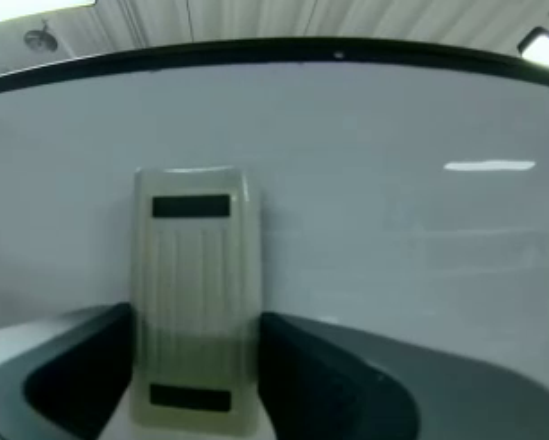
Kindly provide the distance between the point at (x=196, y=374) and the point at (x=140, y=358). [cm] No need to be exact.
2 centimetres
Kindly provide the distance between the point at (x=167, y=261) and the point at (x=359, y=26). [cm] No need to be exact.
200 centimetres
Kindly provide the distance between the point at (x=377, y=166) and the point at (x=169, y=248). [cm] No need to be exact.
12 centimetres
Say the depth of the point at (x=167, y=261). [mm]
100 millimetres
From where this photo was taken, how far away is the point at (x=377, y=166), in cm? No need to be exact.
16 centimetres
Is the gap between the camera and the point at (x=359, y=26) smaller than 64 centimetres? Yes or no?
No
